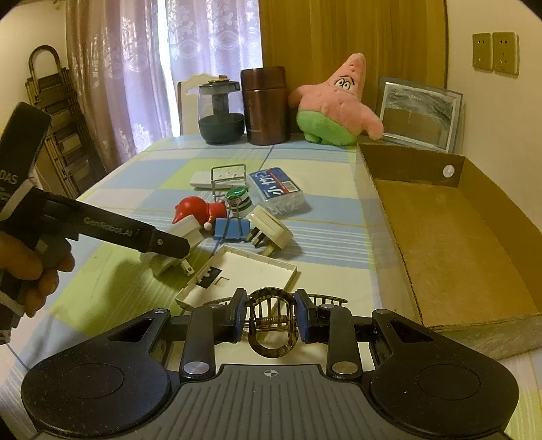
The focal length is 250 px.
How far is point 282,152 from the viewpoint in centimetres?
53.4

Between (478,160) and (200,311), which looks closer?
(200,311)

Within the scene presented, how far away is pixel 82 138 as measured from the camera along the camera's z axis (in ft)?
5.414

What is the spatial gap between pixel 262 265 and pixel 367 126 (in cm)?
42.1

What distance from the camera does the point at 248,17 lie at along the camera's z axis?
1.064 meters

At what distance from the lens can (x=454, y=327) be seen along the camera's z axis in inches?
4.26

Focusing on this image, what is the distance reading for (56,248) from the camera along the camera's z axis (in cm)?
13.8

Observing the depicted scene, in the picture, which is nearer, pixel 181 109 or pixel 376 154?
pixel 376 154

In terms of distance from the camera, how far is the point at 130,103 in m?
1.434

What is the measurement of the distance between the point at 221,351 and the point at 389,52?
706mm

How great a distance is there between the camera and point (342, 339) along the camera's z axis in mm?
71

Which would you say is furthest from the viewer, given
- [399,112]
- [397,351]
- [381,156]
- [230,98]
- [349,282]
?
[230,98]

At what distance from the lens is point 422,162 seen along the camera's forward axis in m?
0.362

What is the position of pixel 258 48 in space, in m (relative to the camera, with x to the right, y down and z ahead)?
(-0.072, -1.081, 1.184)

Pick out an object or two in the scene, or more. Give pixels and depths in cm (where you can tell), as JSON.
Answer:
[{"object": "brown flask", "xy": [266, 105], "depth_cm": 53.0}, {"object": "pink star plush", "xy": [335, 105], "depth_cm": 47.6}, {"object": "dark glass jar", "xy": [220, 112]}, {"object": "white flat lid", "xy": [241, 271], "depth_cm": 25.5}]

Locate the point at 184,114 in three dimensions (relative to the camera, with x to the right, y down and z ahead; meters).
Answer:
(-0.500, -0.698, 1.300)

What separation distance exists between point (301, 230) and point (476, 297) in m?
0.219

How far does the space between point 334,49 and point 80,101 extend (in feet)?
6.979
